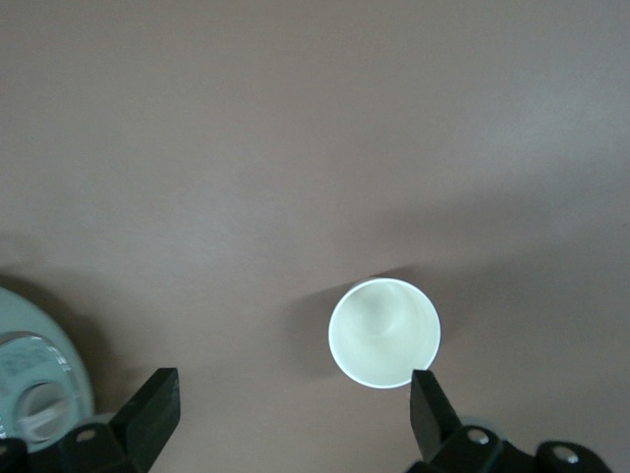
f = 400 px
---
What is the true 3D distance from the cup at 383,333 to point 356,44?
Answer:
0.257 metres
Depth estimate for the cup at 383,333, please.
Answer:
0.351 metres
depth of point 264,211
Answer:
0.357 metres
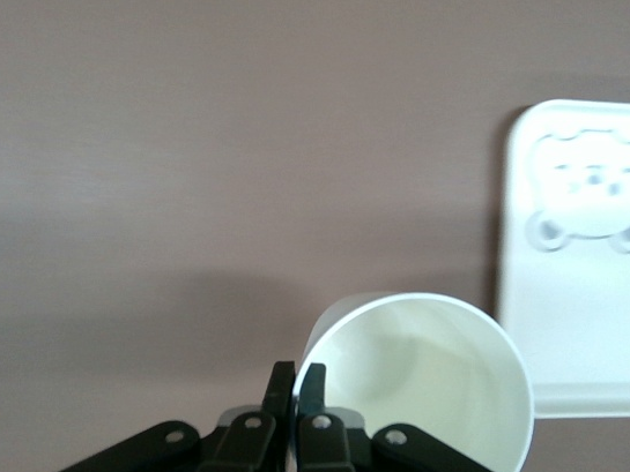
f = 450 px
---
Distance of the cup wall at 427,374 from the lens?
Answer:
0.212 metres
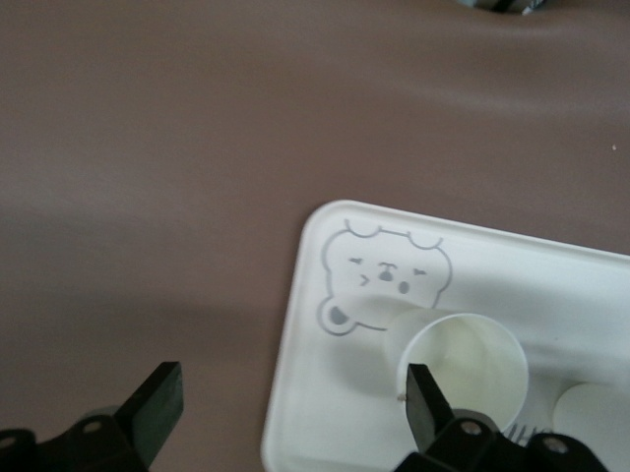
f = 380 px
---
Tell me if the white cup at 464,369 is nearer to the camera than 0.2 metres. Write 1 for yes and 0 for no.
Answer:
0
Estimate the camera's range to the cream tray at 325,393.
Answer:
0.292 metres
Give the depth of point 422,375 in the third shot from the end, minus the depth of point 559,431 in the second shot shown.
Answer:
-0.181 metres
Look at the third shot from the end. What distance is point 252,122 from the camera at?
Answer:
0.355 metres
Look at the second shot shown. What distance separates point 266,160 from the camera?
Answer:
0.297 metres
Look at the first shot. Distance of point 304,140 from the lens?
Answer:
0.352 metres
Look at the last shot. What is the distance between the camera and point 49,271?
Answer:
0.285 metres
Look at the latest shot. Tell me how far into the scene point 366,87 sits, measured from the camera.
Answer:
0.304 metres
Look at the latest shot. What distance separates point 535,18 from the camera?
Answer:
0.314 metres
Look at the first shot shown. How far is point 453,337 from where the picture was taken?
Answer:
0.350 metres
